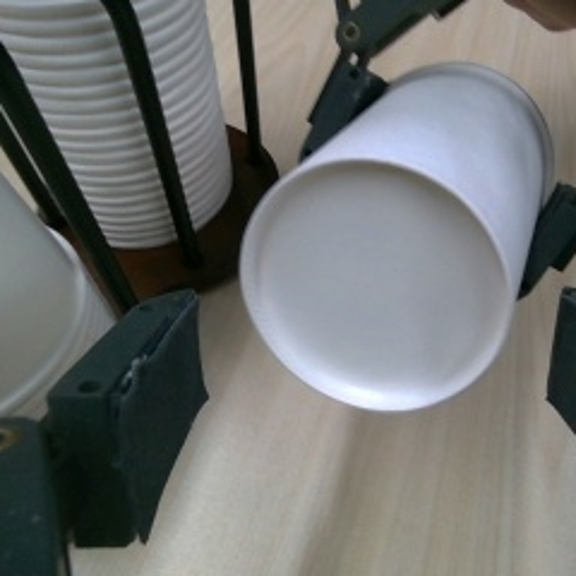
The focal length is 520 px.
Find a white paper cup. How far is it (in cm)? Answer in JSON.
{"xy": [387, 234], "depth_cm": 9.6}
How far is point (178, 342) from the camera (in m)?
0.085
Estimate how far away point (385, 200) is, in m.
0.093
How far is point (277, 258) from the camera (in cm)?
10.6
